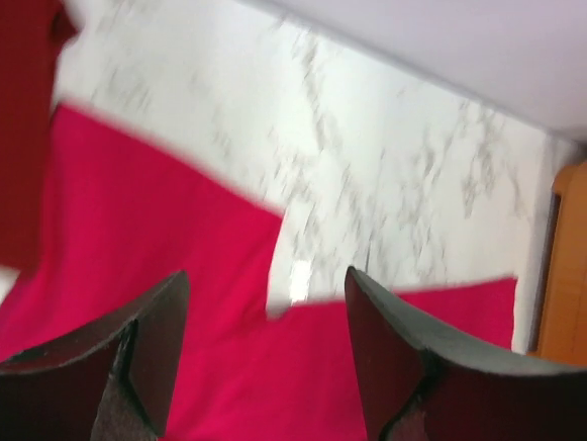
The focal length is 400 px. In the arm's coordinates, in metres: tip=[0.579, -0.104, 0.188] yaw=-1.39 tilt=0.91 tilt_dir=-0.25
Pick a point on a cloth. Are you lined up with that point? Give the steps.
Cloth: at (4, 31)
Where the gripper would land if it went straight down: (159, 237)
Offset right in the picture ≈ -0.090 m
Offset up in the picture ≈ 0.123 m
Picture right, in the arm's axes = (cos(yaw), sin(yaw)) = (cos(-1.39), sin(-1.39)) = (0.180, -0.984)
Picture up, in the arm's axes = (-sin(yaw), cos(yaw)) = (0.984, 0.180)
Move = offset right × picture right + offset up × picture up = -0.090 × (0.180, -0.984) + 0.123 × (0.984, 0.180) = (0.105, 0.111) m
New position = tip + move = (0.579, -0.104) + (0.105, 0.111) = (0.684, 0.007) m
Length of the move = √(0.105² + 0.111²) = 0.153 m
Lined up (within 0.02 m)? 0.153 ≥ 0.02, so no
